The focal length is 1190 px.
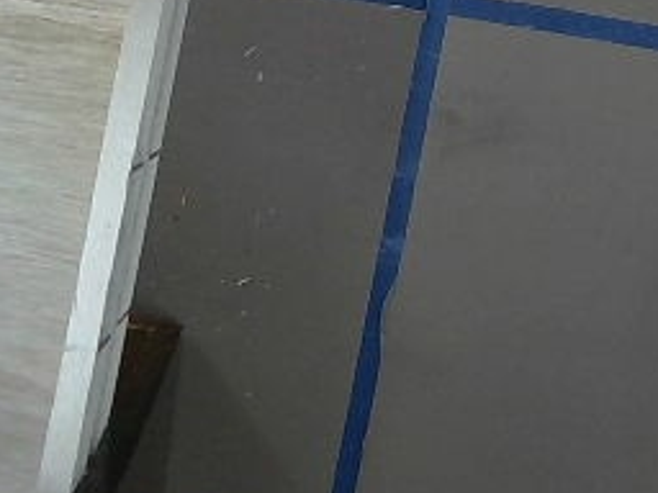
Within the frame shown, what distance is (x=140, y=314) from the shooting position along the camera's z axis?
515mm

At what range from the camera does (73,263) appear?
38.0 cm

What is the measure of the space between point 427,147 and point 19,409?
0.202 m

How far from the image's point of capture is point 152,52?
325 millimetres

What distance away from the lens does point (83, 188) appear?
1.236 feet

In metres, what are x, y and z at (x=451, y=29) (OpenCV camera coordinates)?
(0.050, -0.090, 0.487)

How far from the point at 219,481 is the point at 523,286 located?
0.156 metres

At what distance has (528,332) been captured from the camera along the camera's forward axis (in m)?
0.518

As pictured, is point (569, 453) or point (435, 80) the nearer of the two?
point (435, 80)

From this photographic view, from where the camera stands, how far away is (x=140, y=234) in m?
0.364

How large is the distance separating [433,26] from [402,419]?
17.0 cm

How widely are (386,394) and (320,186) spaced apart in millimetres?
95

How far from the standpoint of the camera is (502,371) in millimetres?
522

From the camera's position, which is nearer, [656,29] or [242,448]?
[656,29]

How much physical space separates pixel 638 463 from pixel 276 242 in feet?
0.604

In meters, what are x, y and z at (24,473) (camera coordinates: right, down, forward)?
(-0.098, 0.072, 0.391)

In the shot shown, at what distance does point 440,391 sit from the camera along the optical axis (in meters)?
0.524

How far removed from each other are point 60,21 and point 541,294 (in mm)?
245

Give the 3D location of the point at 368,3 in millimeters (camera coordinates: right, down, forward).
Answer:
(16, -100, 485)

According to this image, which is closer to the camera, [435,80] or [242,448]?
[435,80]

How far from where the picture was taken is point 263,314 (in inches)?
20.32
